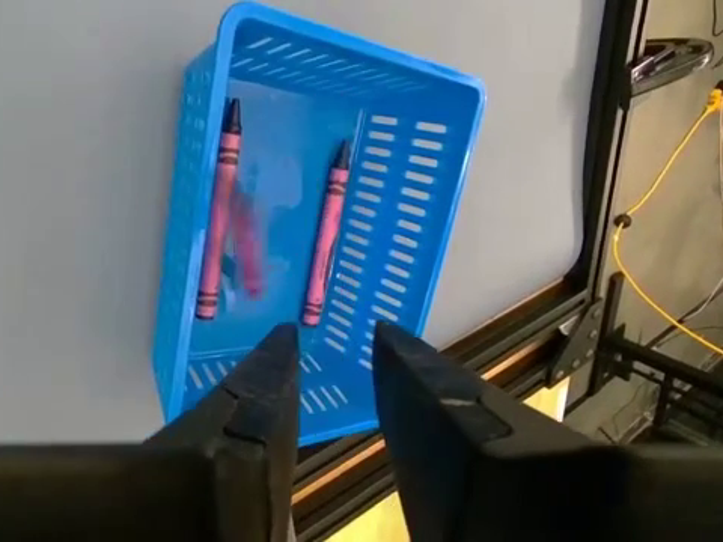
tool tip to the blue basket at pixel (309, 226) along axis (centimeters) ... 12.9
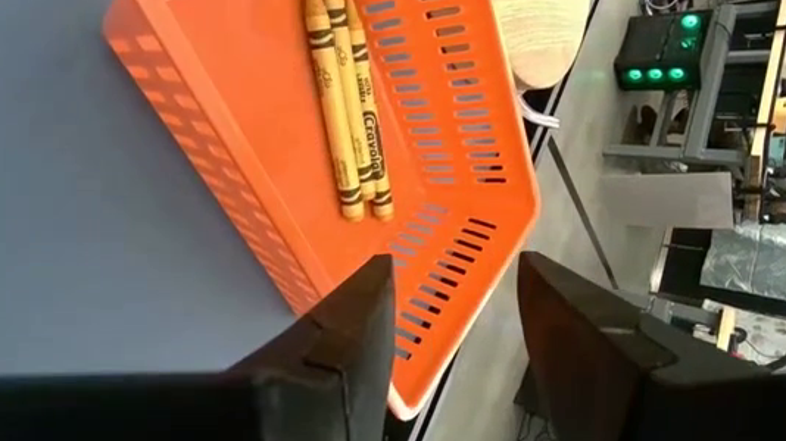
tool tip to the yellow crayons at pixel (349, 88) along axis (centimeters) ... 9.1
